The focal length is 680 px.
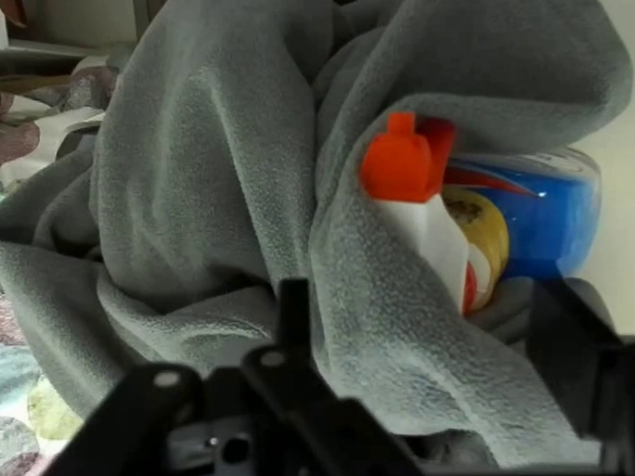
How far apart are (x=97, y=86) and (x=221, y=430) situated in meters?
1.117

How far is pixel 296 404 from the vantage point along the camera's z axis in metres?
0.107

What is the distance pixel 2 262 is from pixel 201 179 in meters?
0.117

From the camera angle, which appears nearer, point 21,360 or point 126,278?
point 126,278

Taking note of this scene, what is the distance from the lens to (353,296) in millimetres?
186

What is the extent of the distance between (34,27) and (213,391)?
1.462 metres

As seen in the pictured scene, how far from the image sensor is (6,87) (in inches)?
46.13

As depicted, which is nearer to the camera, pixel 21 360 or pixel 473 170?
pixel 473 170

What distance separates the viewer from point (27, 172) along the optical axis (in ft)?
3.301

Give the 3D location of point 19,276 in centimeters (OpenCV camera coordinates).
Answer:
(-13.7, 1.8, 30.9)

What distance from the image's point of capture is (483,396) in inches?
6.81

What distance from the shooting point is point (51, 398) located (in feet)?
3.321

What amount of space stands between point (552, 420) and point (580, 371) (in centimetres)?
3.7

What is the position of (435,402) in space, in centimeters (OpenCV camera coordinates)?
(3.2, 4.4, 18.5)

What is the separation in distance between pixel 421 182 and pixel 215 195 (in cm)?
10.1

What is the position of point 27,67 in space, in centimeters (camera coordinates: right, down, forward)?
(-53.5, -31.5, 124.1)

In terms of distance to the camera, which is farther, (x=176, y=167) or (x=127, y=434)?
(x=176, y=167)

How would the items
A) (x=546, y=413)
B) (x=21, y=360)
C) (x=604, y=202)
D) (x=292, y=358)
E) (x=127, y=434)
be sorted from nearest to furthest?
(x=127, y=434) → (x=292, y=358) → (x=546, y=413) → (x=604, y=202) → (x=21, y=360)

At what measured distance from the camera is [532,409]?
17.1 centimetres

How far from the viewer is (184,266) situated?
0.898ft

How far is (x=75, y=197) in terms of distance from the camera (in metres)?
0.331

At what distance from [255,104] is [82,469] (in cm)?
15.9

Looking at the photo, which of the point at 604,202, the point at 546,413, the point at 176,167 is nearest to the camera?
the point at 546,413
